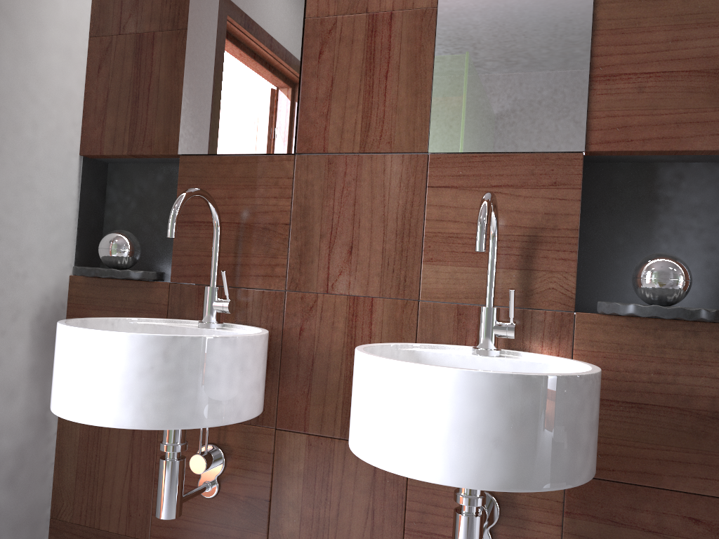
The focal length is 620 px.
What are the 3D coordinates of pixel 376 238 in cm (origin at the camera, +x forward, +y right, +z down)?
(137, 4, -7)

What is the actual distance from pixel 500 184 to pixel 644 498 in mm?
665

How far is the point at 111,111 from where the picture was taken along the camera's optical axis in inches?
63.9

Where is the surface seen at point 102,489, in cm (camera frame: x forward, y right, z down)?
(157, -65, 56)

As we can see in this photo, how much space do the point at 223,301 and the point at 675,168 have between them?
1011 millimetres

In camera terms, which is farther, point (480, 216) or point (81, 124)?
point (81, 124)

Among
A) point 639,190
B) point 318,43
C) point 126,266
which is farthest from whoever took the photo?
point 126,266

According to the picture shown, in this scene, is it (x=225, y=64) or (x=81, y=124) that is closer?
(x=225, y=64)

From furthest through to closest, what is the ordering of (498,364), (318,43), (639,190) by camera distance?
(318,43), (639,190), (498,364)

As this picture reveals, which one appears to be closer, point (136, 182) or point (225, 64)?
point (225, 64)

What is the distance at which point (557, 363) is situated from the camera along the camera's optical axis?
1.16 metres

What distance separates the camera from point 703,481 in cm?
114

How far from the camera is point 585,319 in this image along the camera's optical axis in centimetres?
122

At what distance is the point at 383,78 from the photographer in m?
1.38

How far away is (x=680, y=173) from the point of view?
4.21ft

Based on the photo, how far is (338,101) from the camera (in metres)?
1.41

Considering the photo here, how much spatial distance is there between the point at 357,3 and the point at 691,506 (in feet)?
4.06

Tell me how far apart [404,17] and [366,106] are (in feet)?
0.69

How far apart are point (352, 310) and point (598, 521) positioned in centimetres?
64

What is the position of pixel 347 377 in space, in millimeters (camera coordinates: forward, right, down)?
(1375, -26, 238)

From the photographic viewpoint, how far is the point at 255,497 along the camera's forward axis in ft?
4.70

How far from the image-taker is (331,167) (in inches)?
55.6

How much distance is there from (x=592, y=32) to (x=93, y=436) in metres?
1.50
